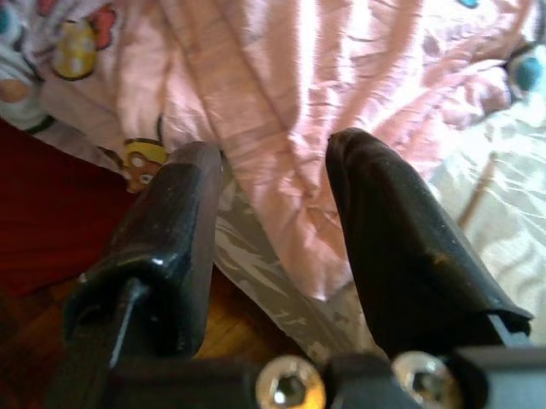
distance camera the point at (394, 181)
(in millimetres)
about 67 mm

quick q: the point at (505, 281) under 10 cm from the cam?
no

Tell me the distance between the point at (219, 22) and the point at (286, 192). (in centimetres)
about 16.0 cm

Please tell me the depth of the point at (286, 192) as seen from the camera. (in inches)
about 10.9 in

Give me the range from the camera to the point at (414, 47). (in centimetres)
about 29.7 cm

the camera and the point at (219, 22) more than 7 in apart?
yes

